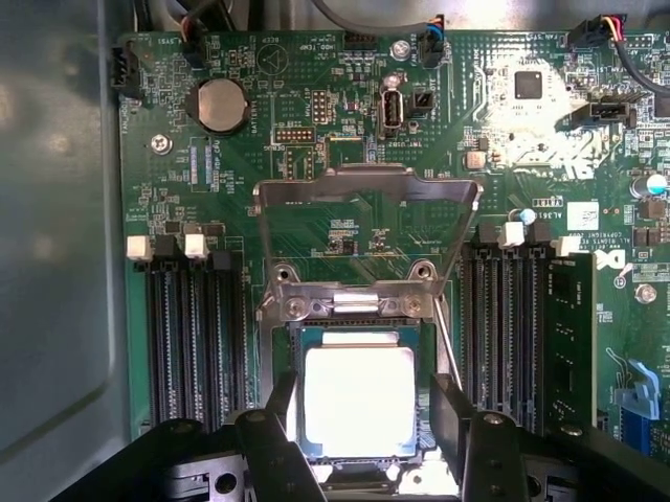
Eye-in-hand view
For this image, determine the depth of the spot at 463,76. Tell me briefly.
The spot at 463,76 has a depth from the camera of 0.164 m.

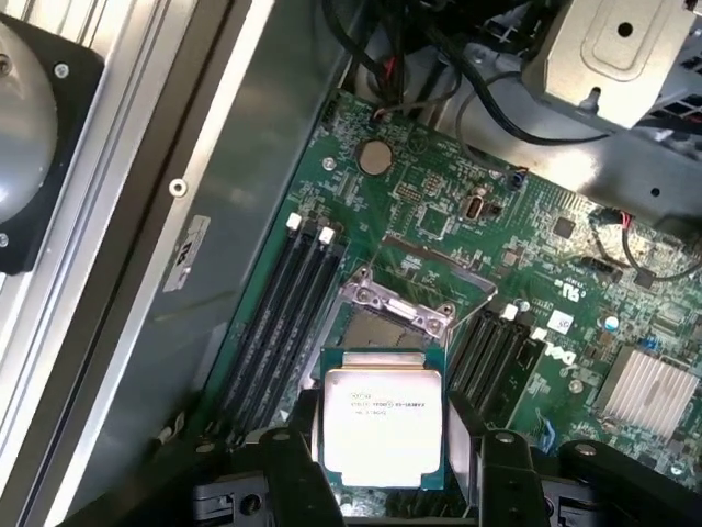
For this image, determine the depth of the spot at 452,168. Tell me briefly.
The spot at 452,168 has a depth from the camera of 0.262 m.

